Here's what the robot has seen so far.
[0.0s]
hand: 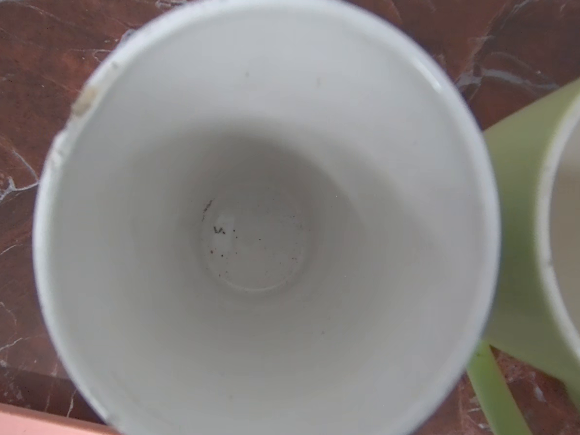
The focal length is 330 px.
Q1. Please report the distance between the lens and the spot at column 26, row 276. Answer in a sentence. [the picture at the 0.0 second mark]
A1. I'd say 6.3 inches.

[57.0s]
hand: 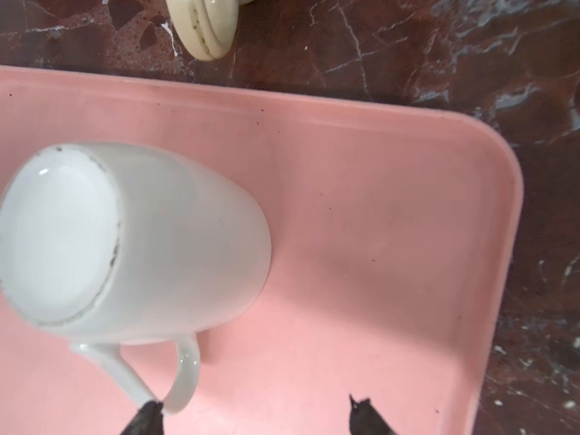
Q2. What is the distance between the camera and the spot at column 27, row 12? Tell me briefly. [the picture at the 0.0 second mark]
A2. 6.6 inches from the camera.

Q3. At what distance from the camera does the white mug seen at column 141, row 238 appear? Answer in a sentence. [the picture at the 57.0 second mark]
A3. It's 3.6 inches away.

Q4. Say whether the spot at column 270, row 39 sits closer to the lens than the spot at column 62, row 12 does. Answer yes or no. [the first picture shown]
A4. Yes.

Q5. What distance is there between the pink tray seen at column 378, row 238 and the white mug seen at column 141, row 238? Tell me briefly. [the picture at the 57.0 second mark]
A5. Estimated: 4.7 inches.

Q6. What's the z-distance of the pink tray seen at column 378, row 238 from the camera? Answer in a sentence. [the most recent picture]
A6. The depth is 6.7 inches.

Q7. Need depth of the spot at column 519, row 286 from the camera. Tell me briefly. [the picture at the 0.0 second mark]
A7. Depth: 3.3 inches.

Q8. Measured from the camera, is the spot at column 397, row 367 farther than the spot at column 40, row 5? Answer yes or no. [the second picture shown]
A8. No.

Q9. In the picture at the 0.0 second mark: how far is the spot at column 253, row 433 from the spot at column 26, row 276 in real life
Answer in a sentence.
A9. I'd say 6.4 inches.

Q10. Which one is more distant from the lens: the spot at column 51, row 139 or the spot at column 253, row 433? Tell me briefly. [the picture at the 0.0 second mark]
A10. the spot at column 51, row 139

